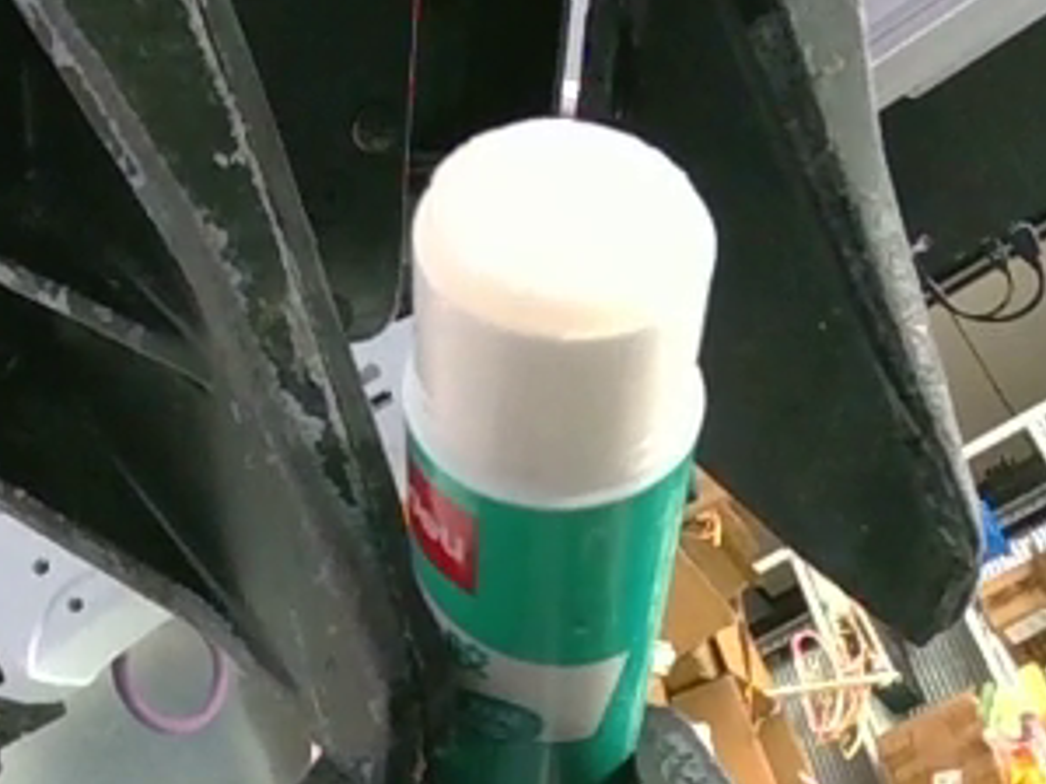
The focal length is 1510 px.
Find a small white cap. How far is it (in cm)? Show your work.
Location: (561, 225)
Edge pixels: (554, 503), (569, 122)
Size in pixels = sqrt((569 - 554)**2 + (503 - 122)**2) = 381 px
Real size ~ 2.3 cm
Distance = focal length * real size / size in pixels = 1510 * 2.3 / 381 = 9.1 cm
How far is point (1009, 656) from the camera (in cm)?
420.0
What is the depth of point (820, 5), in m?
0.144
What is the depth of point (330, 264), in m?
0.178
